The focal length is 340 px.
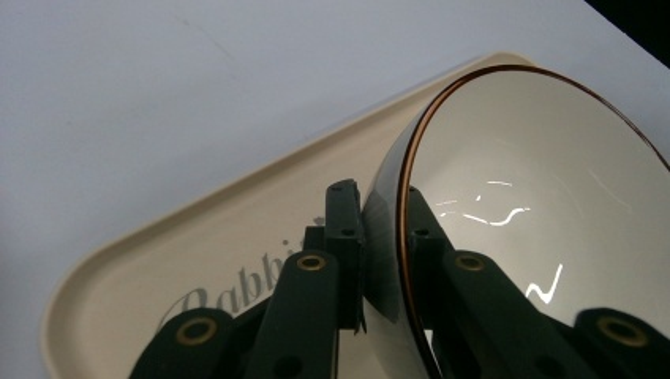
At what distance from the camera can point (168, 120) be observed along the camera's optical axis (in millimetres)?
200

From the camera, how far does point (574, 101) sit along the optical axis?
0.329 feet

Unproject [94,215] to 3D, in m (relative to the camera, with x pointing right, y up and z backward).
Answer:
(-0.118, -0.013, -0.167)

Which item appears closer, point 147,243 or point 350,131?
point 147,243

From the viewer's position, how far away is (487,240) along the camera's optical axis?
5.39 inches

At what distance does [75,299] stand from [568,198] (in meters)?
0.197

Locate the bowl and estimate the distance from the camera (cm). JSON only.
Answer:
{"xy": [539, 207], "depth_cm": 12.3}

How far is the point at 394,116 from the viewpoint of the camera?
9.40 inches

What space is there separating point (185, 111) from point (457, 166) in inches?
6.35

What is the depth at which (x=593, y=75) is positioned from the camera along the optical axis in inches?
13.33

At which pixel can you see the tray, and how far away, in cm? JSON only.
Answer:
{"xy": [196, 255], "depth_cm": 16.8}

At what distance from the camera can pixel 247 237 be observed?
17.9 cm

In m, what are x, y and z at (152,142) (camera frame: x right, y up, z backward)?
(-0.103, 0.026, -0.192)

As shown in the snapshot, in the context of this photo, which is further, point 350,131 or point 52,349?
point 350,131

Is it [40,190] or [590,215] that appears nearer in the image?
[590,215]

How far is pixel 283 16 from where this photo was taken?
26.5cm

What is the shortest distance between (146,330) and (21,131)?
0.125 metres

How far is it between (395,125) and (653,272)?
16.3 cm

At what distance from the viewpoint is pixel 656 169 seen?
0.101m
